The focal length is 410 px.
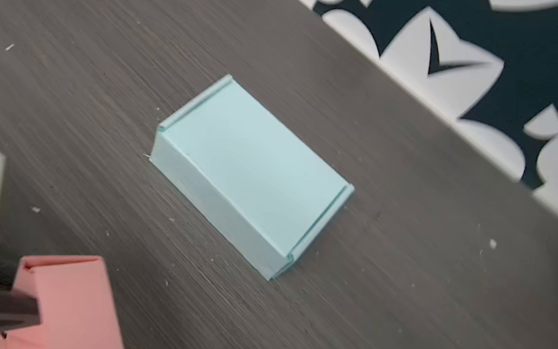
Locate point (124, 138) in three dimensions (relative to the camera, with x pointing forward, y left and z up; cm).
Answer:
(36.6, 14.7, 3.2)

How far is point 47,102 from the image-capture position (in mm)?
352

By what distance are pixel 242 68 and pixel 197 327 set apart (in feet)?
0.927

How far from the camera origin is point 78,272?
0.636 ft

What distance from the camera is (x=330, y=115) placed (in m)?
0.496

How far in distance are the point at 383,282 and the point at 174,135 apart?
0.226 metres

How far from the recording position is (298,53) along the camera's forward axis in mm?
533

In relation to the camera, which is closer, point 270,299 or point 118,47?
point 270,299

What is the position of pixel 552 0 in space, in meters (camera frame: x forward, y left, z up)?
(0.501, -0.268, 0.167)

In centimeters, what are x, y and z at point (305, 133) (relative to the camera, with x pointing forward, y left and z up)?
(46.5, -2.4, 4.1)

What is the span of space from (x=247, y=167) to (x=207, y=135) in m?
0.044

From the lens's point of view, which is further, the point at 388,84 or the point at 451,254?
the point at 388,84

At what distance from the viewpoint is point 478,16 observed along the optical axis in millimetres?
539

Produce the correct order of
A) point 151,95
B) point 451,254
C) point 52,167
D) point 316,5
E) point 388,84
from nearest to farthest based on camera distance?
point 52,167
point 151,95
point 451,254
point 388,84
point 316,5

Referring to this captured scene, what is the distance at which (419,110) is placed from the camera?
565 millimetres

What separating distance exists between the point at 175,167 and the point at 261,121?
9.1 cm

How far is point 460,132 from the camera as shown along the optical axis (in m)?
0.607

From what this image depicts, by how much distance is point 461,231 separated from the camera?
1.578 ft

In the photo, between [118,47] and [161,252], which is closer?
[161,252]

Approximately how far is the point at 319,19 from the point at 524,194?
0.313m

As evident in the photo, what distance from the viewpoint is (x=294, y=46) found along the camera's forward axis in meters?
0.537

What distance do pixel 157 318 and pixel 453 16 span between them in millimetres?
473

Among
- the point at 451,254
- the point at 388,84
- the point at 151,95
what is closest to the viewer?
the point at 151,95
